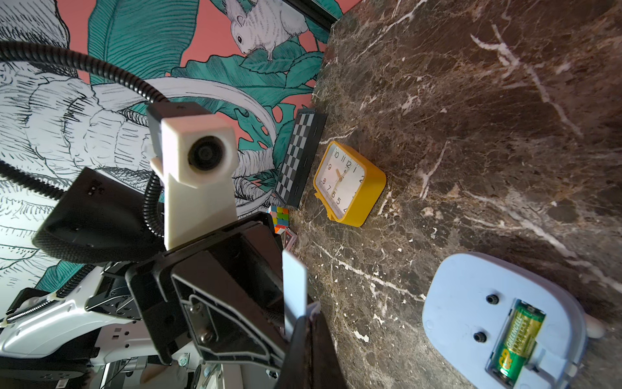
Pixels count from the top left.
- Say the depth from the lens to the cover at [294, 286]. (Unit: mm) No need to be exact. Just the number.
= 95
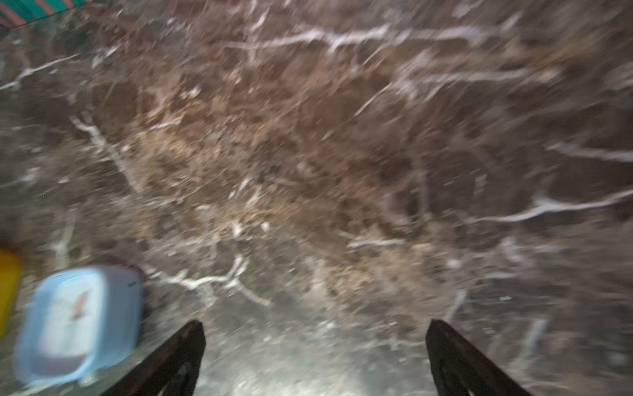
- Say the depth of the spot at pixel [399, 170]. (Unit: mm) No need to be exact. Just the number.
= 202
